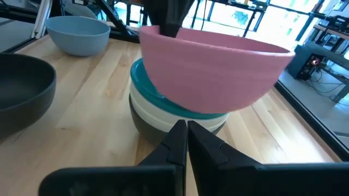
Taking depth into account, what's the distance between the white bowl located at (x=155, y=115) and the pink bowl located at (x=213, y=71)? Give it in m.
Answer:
That's roughly 0.087 m.
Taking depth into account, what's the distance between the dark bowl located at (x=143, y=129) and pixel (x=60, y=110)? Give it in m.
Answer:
That's roughly 0.180 m.
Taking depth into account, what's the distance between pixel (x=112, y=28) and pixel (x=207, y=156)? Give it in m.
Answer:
That's roughly 0.649 m.
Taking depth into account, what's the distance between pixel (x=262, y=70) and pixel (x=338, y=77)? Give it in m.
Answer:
That's roughly 3.896 m.
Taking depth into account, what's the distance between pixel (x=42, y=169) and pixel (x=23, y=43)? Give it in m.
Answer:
That's roughly 0.394 m.
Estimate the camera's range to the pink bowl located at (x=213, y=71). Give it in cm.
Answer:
13.0 cm, roughly.
